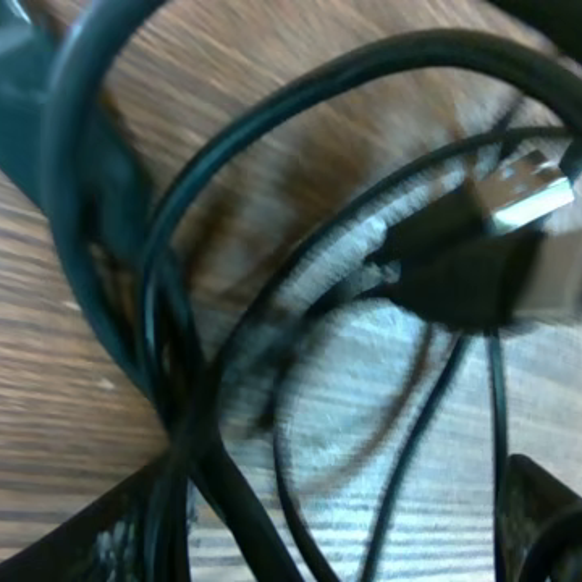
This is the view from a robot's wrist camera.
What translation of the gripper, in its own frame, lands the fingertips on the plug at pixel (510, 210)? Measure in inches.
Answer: 1.2 in to the right / 1.7 in up / 1.0 in forward.
